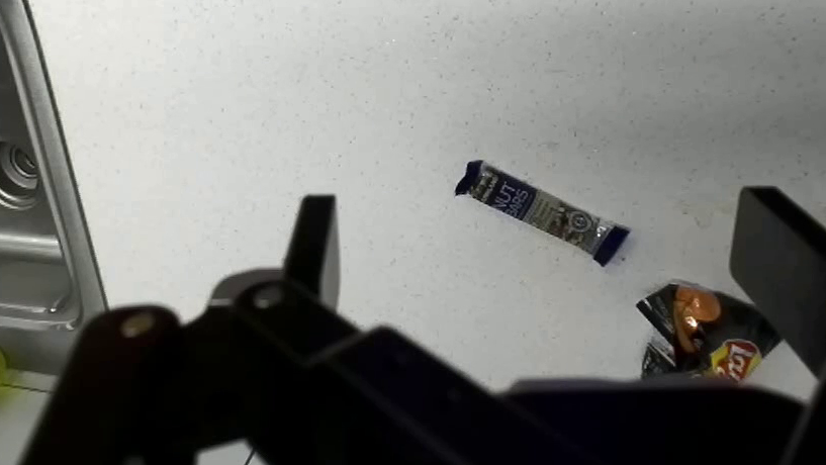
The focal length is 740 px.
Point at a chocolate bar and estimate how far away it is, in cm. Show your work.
Pixel: (548, 215)
Edges: (464, 174), (619, 249)
Size in the image = √((619 − 464)² + (249 − 174)²) = 172 px
True size ≈ 16.5 cm
Distance = focal length × true size ÷ size in the image = 740 × 16.5 ÷ 172 = 71.0 cm
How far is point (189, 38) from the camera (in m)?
0.748
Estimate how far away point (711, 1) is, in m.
0.607
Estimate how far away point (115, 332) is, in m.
0.106
